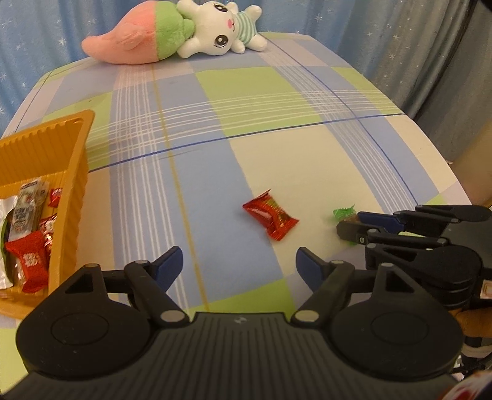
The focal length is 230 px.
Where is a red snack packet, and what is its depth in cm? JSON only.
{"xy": [263, 209], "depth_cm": 20.9}
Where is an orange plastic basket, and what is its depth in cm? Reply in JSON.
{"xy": [48, 150], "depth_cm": 20.5}
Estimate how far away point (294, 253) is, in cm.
20.7
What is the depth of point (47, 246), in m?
0.165
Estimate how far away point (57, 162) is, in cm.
21.9
